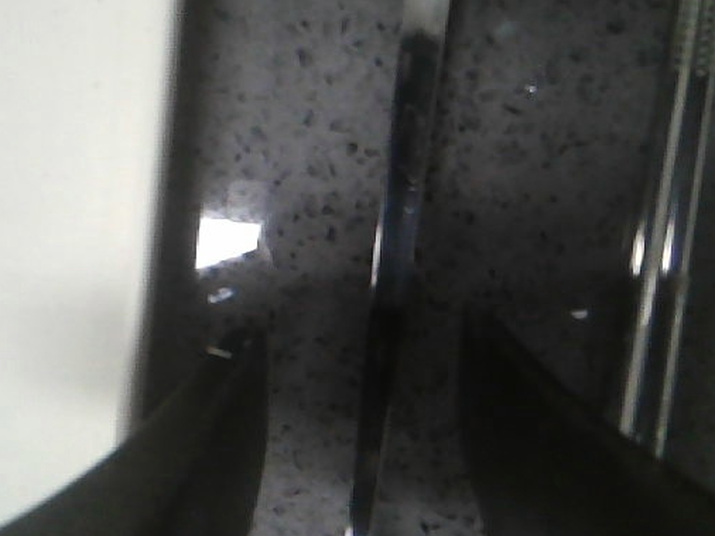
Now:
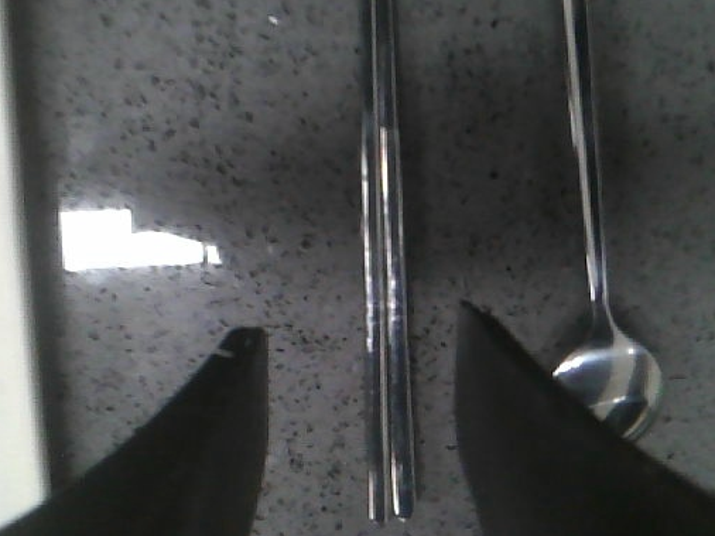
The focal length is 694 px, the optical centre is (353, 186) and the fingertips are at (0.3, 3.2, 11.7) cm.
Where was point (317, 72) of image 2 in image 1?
[576, 171]
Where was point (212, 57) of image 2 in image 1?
[436, 127]
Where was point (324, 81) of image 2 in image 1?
[584, 184]
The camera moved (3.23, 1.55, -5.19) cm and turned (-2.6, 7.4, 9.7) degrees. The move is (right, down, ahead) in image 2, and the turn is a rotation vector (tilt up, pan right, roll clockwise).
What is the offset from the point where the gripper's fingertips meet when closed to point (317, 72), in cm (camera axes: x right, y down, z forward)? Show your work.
Match in image 1: (576, 171)
Lens distortion: small
Without the rotation = (576, 171) rotated by (2.6, -7.4, -9.7) degrees = (473, 112)
Parallax in x = 473 - 317 = 156 px
Pixels from centre = 473 - 353 = 120 px
Depth = (focal length · move right - pixels from centre · move ahead) / parallax = (694 · 3.23 - 120 · (-5.19)) / 156 = (2241.62 - (-622.8)) / 156 = 2864.42 / 156 = 18.4 cm
Right of the camera = (x - centre x) · depth / focal length = (317 - 353) · 18.4 / 694 = -1.0 cm
Down from the camera = (y - centre y) · depth / focal length = (72 - 186) · 18.4 / 694 = -3.0 cm
Offset = (right, down, depth) - fingertips = (-1.0, -3.0, 18.4) - (0.3, 3.2, 11.7) = (-1.3, -6.2, 6.7) cm
Between the fingers? no
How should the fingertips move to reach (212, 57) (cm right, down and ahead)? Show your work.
Match in image 1: (436, 127)
Lens distortion: small
Without the rotation = (436, 127) rotated by (2.6, -7.4, -9.7) degrees = (333, 90)
Parallax in x = 333 - 212 = 121 px
Pixels from centre = 333 - 353 = -20 px
Depth = (focal length · move right - pixels from centre · move ahead) / parallax = (694 · 3.23 - (-20) · (-5.19)) / 121 = (2241.62 - 103.8) / 121 = 2137.82 / 121 = 17.7 cm
Right of the camera = (x - centre x) · depth / focal length = (212 - 353) · 17.7 / 694 = -3.6 cm
Down from the camera = (y - centre y) · depth / focal length = (57 - 186) · 17.7 / 694 = -3.3 cm
Offset = (right, down, depth) - fingertips = (-3.6, -3.3, 17.7) - (0.3, 3.2, 11.7) = (-3.9, -6.5, 6.0) cm
Between the fingers? no
